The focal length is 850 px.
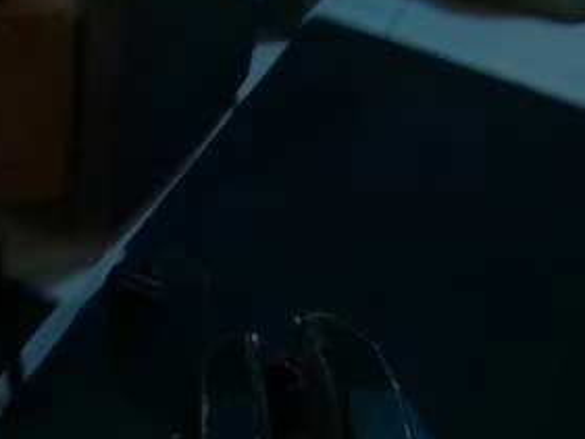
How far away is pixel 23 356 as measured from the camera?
40.24 inches

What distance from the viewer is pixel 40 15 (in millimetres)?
576

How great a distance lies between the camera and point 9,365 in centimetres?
93.8

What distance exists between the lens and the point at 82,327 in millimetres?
1071

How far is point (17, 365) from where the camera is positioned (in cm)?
94.1

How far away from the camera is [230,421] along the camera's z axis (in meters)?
0.081

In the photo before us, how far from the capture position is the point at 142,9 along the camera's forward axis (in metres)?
0.974

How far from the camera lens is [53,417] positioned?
3.169 ft
